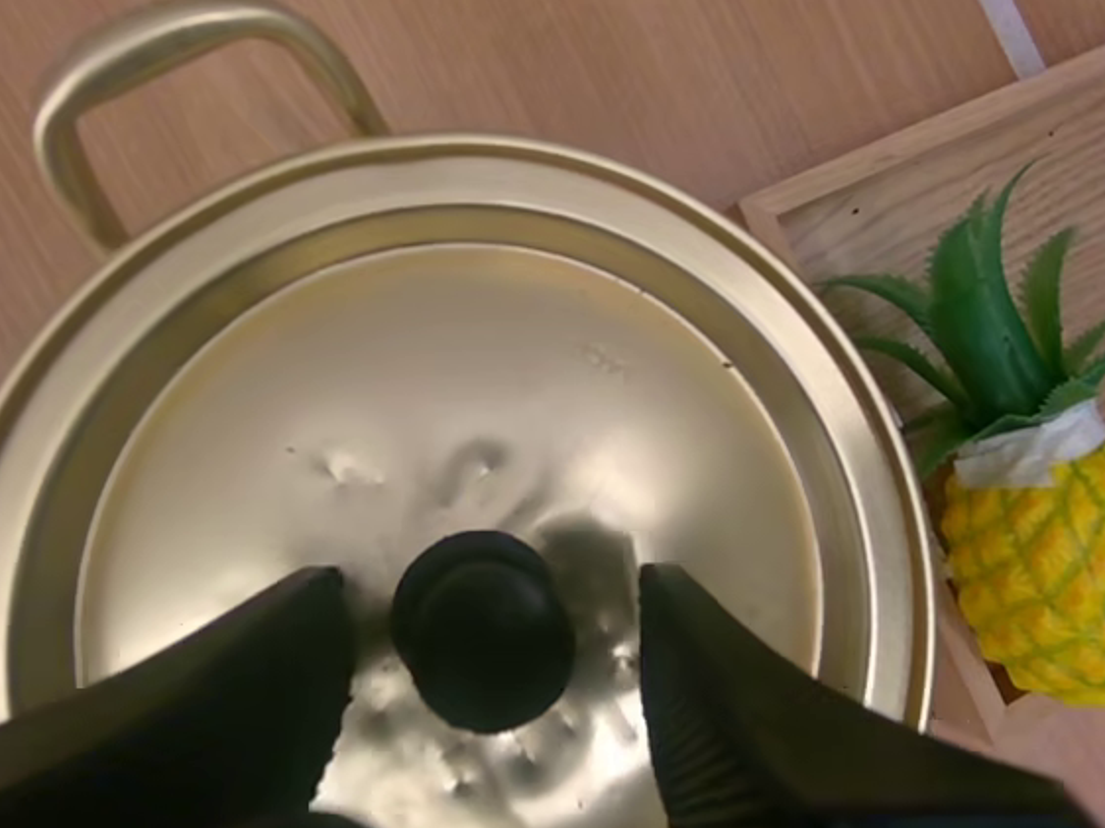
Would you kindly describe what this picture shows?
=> Two dark gripper fingers are positioned around the black knob of a dented gold-coloured pot lid, with a yellow toy pineapple on a wooden tray to the right.
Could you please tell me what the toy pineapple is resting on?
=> A wooden tray
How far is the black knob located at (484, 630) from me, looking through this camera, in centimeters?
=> approximately 10.6 cm
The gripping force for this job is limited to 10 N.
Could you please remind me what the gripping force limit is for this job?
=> The gripping force limit is 10 N.
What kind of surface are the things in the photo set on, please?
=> A light brown wood-grain surface
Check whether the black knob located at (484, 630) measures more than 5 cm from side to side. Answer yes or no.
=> no
